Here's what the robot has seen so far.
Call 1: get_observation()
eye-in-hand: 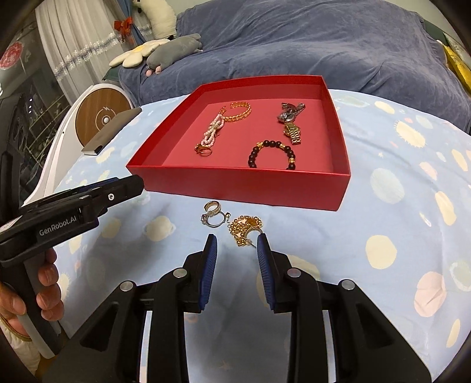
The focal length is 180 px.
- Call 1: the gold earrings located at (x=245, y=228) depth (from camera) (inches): 6.5
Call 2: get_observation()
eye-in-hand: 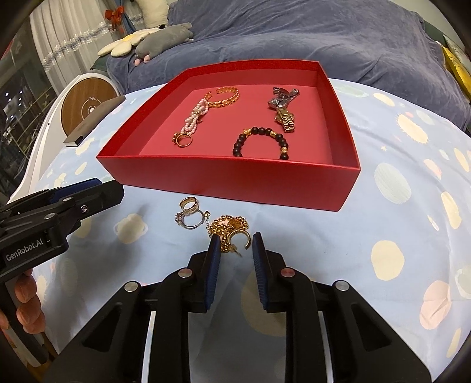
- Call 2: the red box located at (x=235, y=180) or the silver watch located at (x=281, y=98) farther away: silver watch
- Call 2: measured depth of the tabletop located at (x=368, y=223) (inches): 4.5
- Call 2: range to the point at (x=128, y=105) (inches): 14.7
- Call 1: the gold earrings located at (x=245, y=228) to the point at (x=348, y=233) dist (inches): 3.8
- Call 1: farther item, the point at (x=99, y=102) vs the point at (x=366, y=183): point at (x=99, y=102)
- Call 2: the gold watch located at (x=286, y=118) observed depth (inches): 7.3
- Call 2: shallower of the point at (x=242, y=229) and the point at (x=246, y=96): point at (x=242, y=229)
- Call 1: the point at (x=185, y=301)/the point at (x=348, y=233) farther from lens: point at (x=348, y=233)
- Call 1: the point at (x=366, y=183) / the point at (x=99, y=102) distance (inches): 51.4
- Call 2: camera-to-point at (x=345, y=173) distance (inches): 3.7
